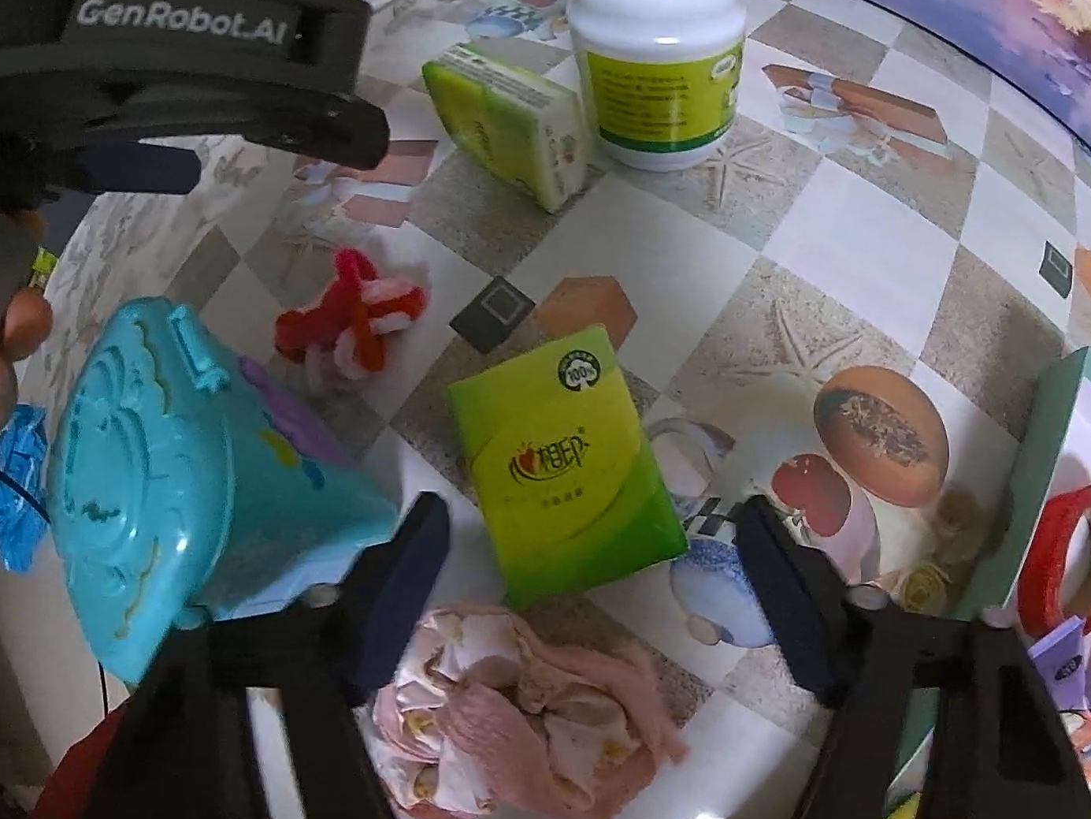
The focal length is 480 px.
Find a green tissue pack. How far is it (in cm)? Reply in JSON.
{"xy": [577, 508], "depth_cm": 11.1}
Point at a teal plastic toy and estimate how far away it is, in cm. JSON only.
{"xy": [196, 487], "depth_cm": 6.1}
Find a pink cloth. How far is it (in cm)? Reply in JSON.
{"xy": [490, 715], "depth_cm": 9.4}
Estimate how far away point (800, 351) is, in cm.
14.1
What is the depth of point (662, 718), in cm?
10.1
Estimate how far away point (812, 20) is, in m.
0.200
